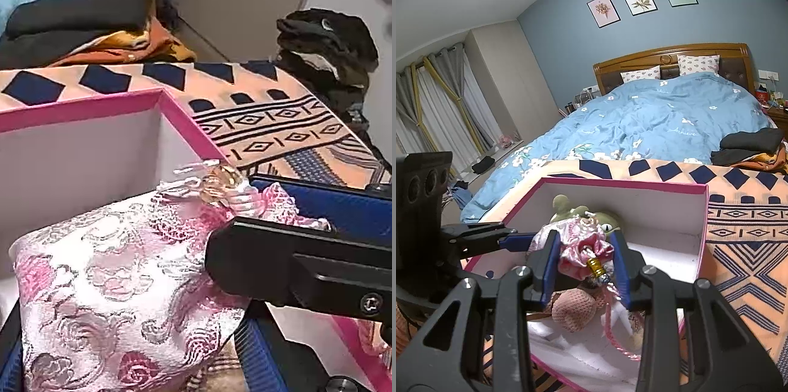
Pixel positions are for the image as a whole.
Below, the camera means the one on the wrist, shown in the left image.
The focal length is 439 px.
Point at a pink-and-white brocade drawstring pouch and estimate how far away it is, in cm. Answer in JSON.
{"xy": [127, 305], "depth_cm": 9.8}
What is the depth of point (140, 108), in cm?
25.3
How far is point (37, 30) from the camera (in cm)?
66.5
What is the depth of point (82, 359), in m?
0.095
